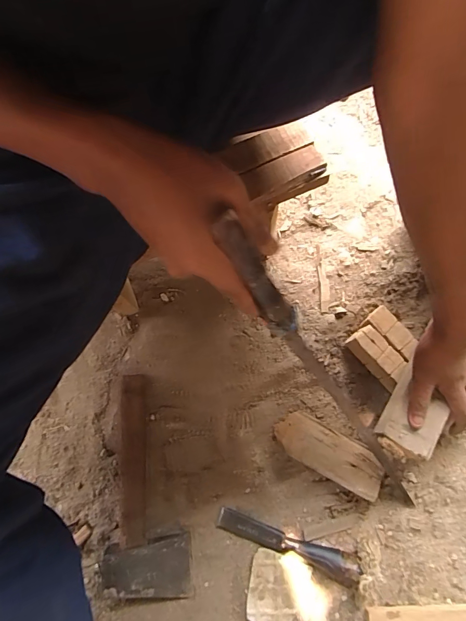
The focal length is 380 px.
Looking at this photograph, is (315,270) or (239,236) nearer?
(239,236)

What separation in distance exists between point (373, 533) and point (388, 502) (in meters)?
0.045

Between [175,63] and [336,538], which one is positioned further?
[336,538]

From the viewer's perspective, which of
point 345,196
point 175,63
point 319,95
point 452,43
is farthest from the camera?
point 345,196

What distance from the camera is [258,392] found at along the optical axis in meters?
0.513

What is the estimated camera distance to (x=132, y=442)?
48.2 cm

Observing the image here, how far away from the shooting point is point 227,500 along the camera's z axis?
49.5cm

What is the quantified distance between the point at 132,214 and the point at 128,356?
326 mm

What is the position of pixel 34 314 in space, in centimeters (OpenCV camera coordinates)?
(-15.2, 0.3, 28.9)

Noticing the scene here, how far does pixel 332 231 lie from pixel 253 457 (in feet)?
1.105

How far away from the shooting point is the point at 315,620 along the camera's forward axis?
0.455 metres

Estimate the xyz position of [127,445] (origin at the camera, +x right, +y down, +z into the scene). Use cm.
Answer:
(-13.4, 17.1, 47.8)

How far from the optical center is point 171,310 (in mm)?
526

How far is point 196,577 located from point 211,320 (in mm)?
325

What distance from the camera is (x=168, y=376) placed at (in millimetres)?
504

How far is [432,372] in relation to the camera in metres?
0.393

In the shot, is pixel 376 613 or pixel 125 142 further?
pixel 376 613

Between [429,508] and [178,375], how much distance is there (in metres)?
0.363

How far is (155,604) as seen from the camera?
471 mm

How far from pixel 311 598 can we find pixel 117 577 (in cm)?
23.7

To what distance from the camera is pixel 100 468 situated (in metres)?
0.499

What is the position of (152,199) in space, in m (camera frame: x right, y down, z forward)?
(-0.048, -0.066, 0.225)

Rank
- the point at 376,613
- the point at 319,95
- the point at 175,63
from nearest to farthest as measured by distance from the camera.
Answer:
the point at 175,63
the point at 319,95
the point at 376,613
